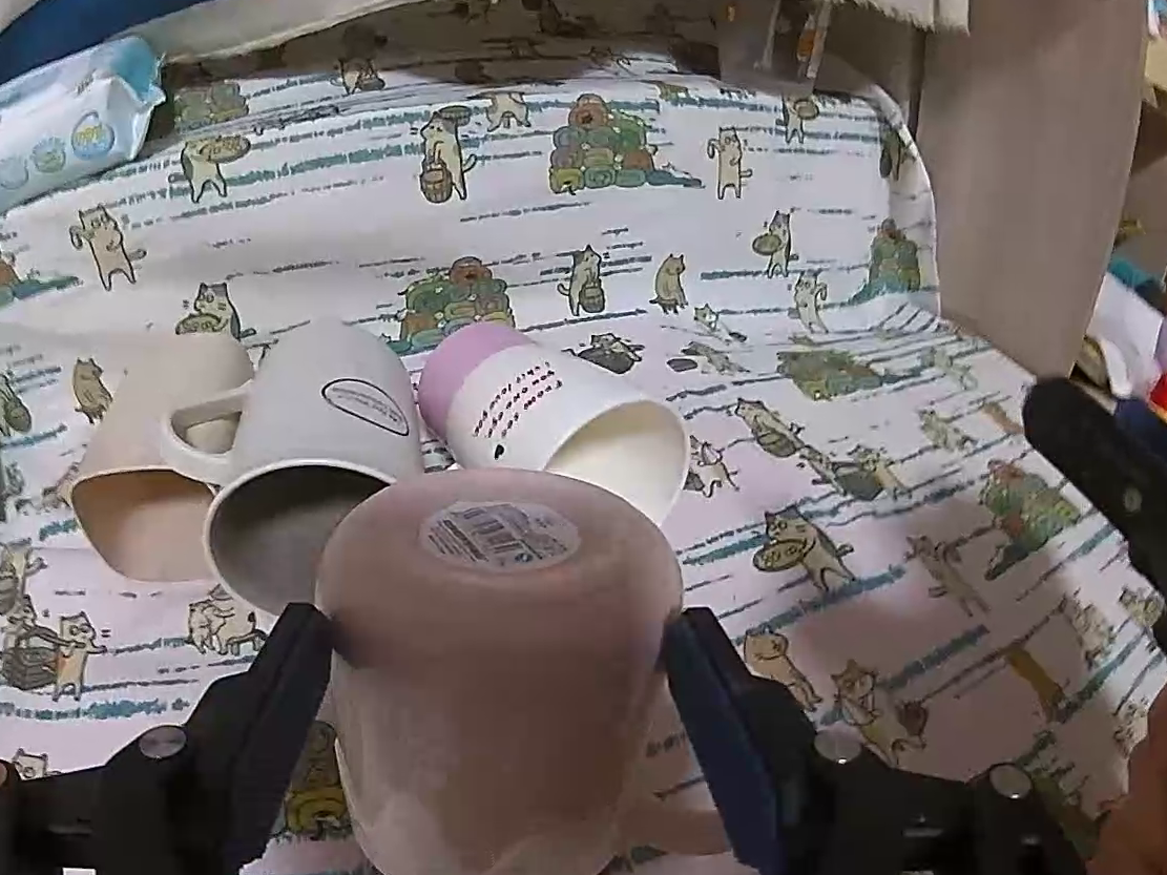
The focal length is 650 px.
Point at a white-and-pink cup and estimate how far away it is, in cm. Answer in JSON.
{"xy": [558, 420], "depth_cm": 21.6}
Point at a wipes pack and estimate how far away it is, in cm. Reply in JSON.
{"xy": [12, 147], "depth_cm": 24.3}
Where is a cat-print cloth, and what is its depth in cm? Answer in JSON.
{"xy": [862, 588], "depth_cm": 23.5}
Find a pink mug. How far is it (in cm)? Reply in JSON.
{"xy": [495, 672], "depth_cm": 10.1}
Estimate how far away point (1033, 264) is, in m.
0.35
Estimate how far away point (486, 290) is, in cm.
40.1
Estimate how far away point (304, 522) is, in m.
0.27
